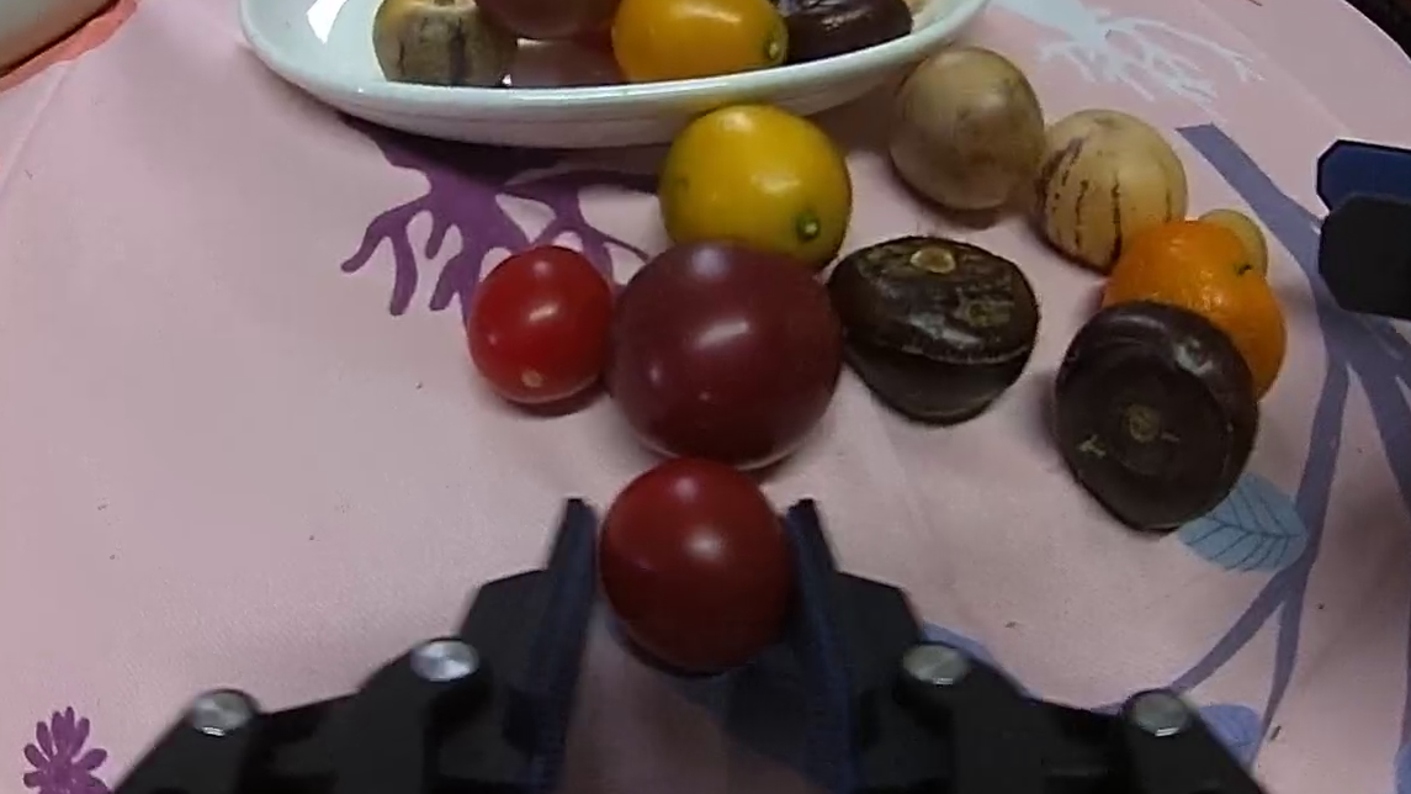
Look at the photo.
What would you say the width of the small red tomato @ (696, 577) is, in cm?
2.8 centimeters.
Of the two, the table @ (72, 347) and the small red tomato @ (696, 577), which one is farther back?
The table.
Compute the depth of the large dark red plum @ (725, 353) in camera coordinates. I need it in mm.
113 millimeters.
